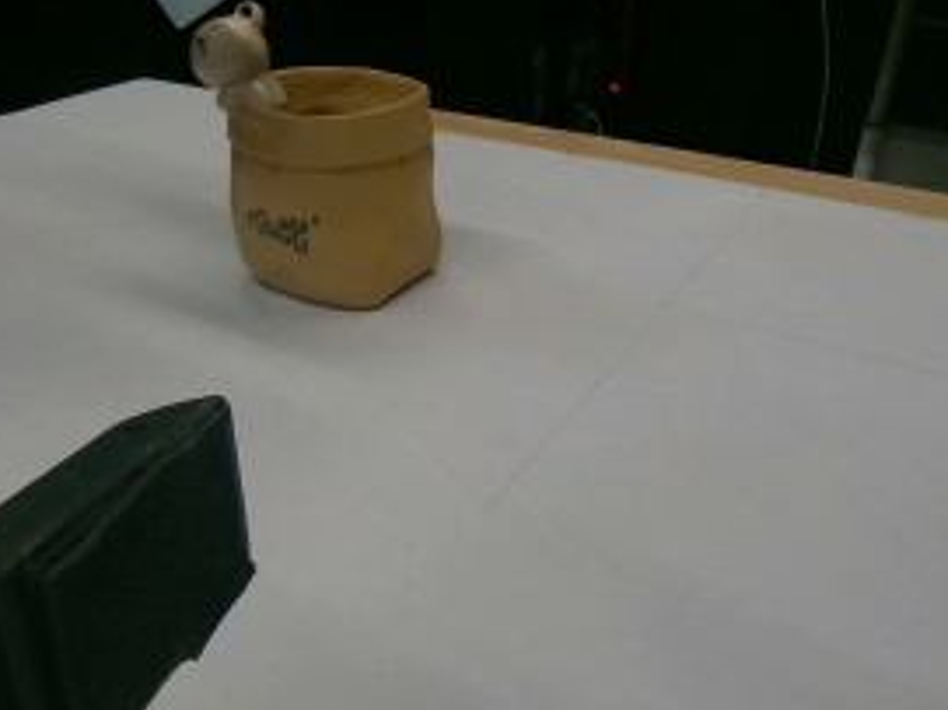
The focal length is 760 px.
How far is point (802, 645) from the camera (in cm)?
17.6
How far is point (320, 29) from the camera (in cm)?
128.2
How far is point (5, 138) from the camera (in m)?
0.485
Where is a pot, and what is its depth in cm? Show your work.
Pixel: (334, 190)
Endpoints: (231, 195), (430, 182)
Span in pixels = √((430 − 231)² + (195 − 182)²) = 199 px
Physical span ≈ 7.8 cm
Depth = focal length × physical span / span in pixels = 760 × 7.8 / 199 = 29.8 cm
